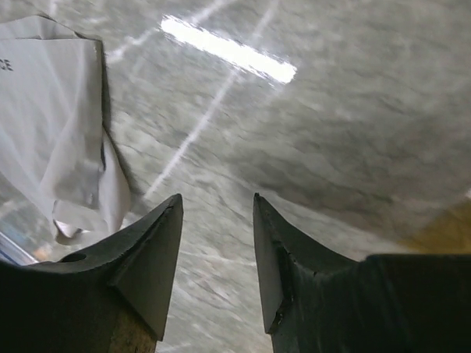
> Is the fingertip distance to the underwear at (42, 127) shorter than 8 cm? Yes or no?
No
